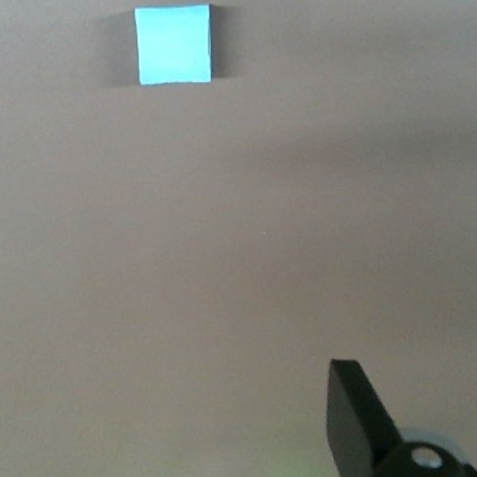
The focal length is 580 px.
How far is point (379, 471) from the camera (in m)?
0.110
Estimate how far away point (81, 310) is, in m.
0.597
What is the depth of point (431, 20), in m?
0.504
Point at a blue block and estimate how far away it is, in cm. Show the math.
Pixel: (171, 33)
Edges: (172, 7), (176, 81)
Apparent span = sqrt((176 - 172)**2 + (81 - 7)**2) = 74 px
Real span ~ 5.7 cm
Distance = focal length * real span / apparent span = 580 * 5.7 / 74 = 44.7 cm
